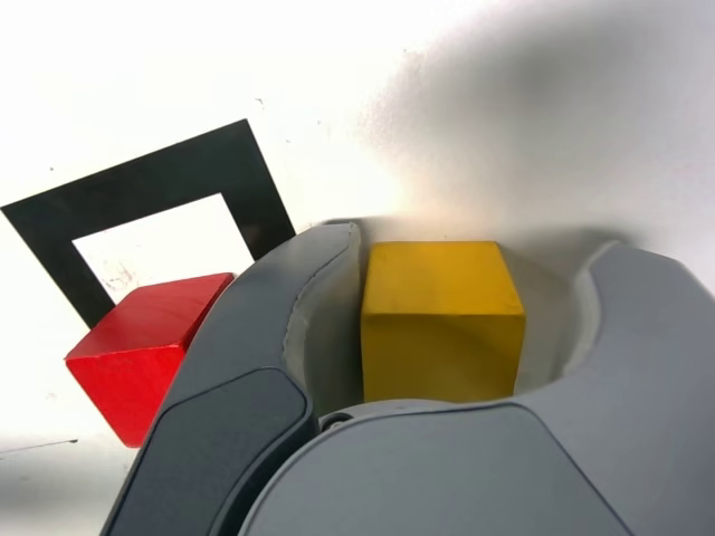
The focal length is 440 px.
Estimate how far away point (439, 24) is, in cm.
11.0
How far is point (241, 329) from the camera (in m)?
0.085
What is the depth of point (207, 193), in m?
0.140
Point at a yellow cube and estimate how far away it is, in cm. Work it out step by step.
Pixel: (439, 319)
Edges: (361, 321), (525, 321)
Span in pixels = 525 - 361 = 164 px
Physical span ~ 3.9 cm
Distance = focal length * physical span / span in pixels = 440 * 3.9 / 164 = 10.5 cm
